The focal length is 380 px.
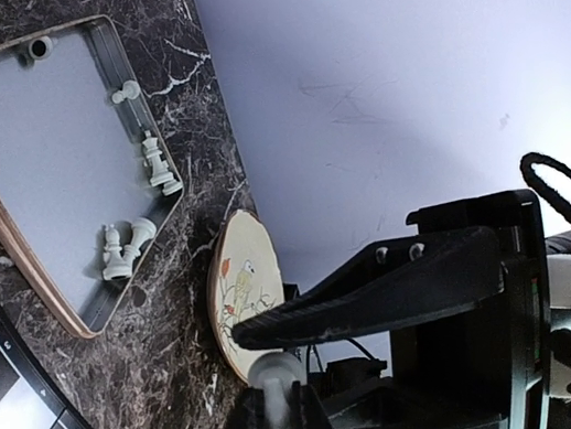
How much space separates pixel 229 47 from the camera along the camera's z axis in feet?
1.64

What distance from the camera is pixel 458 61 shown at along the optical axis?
47.4 centimetres

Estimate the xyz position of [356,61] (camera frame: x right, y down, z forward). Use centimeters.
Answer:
(10.1, -21.3, 49.3)

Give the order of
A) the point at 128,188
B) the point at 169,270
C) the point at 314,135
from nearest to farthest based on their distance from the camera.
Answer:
the point at 128,188 < the point at 169,270 < the point at 314,135

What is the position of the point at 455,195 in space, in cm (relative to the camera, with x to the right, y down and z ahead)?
(27.5, -2.8, 56.9)

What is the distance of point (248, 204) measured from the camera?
0.51m

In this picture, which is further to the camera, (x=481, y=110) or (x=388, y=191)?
(x=388, y=191)

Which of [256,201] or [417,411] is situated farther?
[256,201]

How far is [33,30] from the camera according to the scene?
183 mm

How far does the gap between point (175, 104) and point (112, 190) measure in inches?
5.60

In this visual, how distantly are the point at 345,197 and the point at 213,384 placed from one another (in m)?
0.36

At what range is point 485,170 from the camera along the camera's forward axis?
0.54 m

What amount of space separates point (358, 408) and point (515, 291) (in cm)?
7.2

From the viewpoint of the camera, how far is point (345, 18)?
0.47 meters

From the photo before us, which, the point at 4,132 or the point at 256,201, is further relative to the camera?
the point at 256,201

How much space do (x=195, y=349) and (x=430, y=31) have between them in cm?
49.3

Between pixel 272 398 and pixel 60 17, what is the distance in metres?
0.27

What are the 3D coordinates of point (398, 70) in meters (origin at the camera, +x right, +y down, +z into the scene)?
(0.161, -0.202, 0.492)

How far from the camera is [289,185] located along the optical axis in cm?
59.5

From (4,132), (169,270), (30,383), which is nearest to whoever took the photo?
(30,383)

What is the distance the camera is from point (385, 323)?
0.10m

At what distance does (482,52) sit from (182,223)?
0.46 meters

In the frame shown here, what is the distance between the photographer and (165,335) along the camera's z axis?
0.28m
